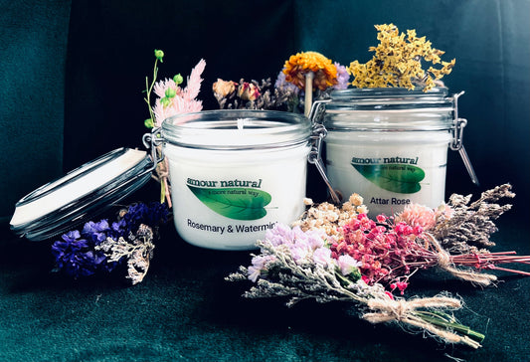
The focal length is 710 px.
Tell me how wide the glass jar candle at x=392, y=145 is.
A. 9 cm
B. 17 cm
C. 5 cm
A
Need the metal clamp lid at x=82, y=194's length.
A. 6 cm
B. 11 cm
B
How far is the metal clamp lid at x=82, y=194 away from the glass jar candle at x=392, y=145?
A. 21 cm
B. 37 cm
A
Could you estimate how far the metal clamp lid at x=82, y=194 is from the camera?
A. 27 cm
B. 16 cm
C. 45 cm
C
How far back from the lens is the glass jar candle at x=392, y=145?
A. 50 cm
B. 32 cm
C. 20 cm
A
